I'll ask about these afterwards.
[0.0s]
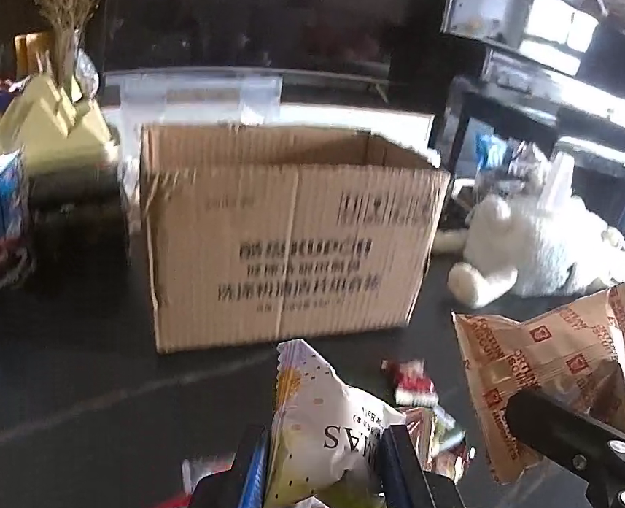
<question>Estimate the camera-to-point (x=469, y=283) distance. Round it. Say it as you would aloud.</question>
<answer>forty-five centimetres</answer>
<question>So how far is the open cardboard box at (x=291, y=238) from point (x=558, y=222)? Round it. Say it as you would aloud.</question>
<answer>thirty-six centimetres</answer>
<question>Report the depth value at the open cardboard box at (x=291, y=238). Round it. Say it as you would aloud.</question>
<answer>thirty-two centimetres</answer>
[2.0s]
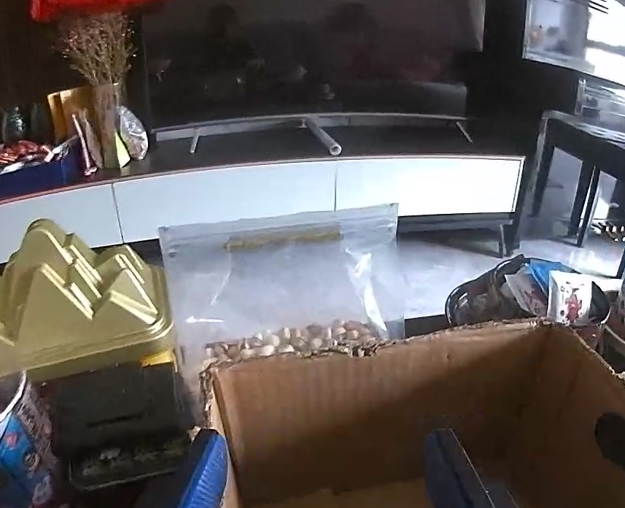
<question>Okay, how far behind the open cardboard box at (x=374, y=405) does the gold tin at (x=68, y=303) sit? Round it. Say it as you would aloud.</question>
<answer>five centimetres</answer>
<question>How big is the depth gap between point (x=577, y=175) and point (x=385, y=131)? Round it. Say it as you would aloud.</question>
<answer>twenty-five centimetres</answer>
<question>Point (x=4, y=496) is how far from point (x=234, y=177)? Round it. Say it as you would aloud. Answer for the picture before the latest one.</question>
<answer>twenty-six centimetres</answer>
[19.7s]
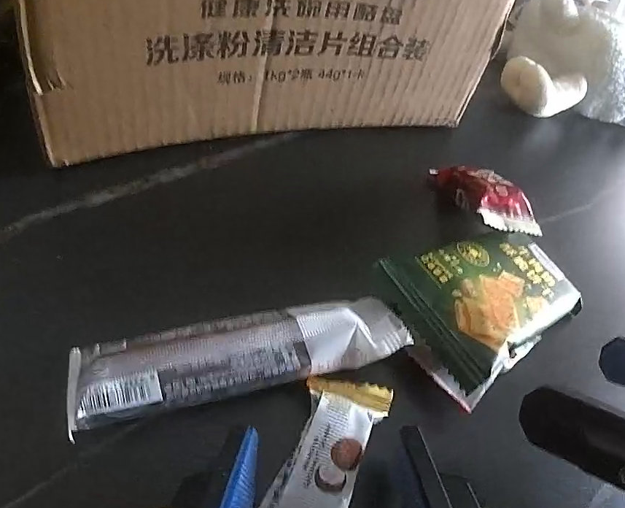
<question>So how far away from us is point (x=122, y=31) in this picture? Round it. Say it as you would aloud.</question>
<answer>fifteen centimetres</answer>
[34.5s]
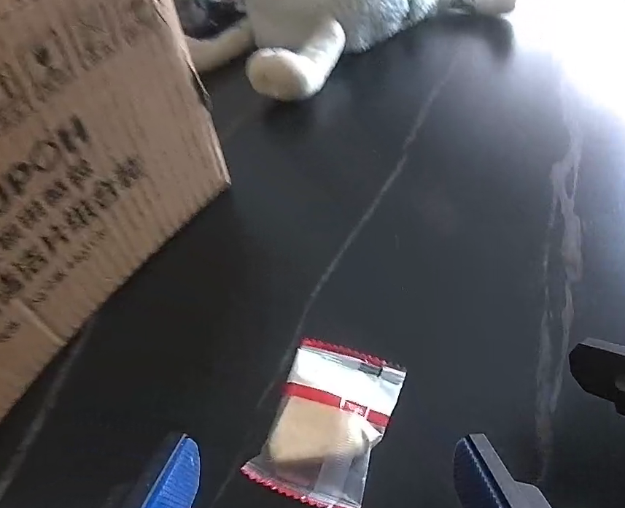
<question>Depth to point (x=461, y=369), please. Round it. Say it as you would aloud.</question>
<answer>seventeen centimetres</answer>
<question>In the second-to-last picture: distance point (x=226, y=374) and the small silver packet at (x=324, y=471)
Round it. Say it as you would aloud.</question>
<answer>four centimetres</answer>
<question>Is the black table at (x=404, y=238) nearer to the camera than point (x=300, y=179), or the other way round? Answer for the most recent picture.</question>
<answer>the black table at (x=404, y=238)</answer>
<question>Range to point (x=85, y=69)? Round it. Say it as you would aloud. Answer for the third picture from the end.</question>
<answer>one hundred twenty-one centimetres</answer>
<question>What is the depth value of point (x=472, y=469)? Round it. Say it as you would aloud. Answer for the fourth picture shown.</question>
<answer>nine centimetres</answer>
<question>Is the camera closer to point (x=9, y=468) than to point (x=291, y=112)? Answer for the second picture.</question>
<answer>yes</answer>
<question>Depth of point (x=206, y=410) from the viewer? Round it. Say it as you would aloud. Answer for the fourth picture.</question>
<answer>seventeen centimetres</answer>
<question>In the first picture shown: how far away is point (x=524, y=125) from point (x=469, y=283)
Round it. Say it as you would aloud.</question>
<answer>one hundred sixty-two centimetres</answer>
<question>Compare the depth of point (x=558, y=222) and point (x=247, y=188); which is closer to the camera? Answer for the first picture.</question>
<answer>point (x=247, y=188)</answer>
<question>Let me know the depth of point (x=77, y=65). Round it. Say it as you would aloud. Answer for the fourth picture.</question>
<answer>fifteen centimetres</answer>
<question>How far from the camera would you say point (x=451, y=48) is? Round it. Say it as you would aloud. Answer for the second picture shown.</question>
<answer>one hundred forty-seven centimetres</answer>
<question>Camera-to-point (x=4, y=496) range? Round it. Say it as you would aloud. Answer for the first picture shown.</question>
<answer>twenty-one centimetres</answer>
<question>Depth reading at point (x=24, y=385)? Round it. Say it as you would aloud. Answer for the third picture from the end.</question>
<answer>twenty-four centimetres</answer>
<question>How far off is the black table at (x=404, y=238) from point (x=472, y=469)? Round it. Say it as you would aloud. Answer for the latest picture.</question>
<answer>thirteen centimetres</answer>
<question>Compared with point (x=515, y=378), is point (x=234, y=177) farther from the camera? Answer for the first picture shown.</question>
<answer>yes</answer>
